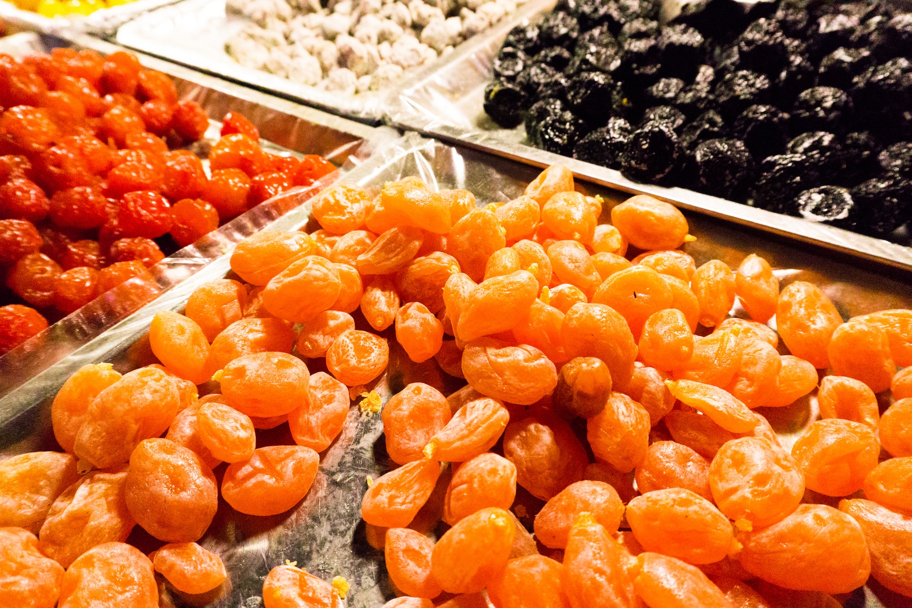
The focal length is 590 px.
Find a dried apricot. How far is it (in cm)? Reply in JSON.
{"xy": [270, 479], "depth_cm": 21.6}
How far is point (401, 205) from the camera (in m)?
0.259
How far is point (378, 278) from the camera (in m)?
0.272
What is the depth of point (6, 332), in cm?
25.4
